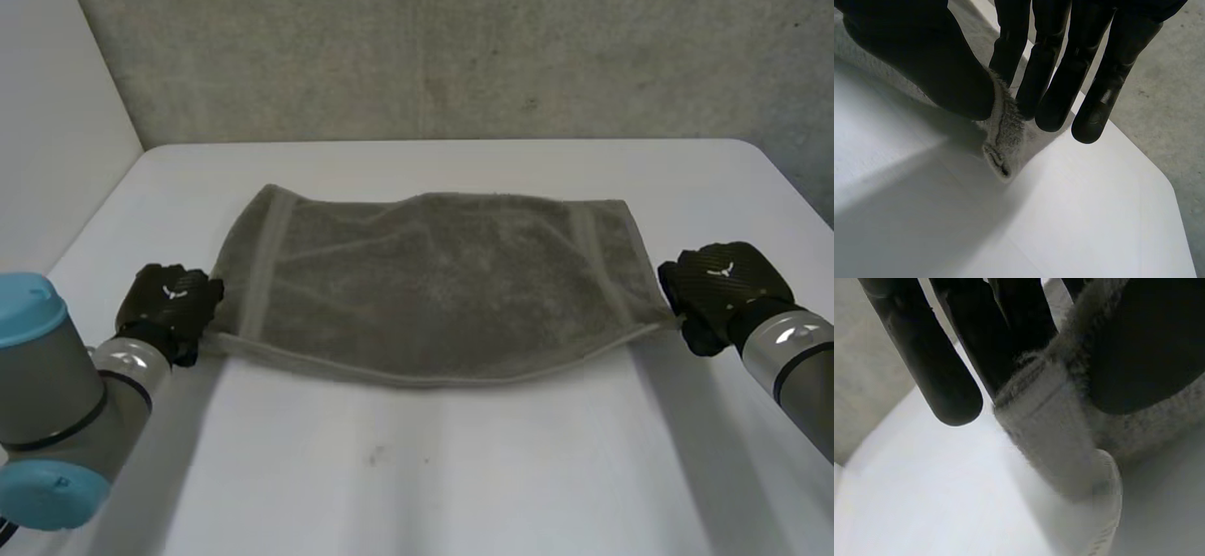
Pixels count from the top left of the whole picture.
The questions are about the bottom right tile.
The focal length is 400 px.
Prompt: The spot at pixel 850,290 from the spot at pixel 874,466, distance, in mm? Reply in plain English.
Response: The distance separating the spot at pixel 850,290 and the spot at pixel 874,466 is roughly 267mm.

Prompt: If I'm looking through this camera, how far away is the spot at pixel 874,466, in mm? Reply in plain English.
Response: From the look of it, the spot at pixel 874,466 is 514mm from the camera.

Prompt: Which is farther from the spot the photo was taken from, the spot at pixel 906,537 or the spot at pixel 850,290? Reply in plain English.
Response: Looking at the spot at pixel 906,537 and the spot at pixel 850,290, the one further back is the spot at pixel 850,290.

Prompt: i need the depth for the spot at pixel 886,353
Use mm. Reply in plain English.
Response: From where the picture was taken, the spot at pixel 886,353 is about 638mm away.

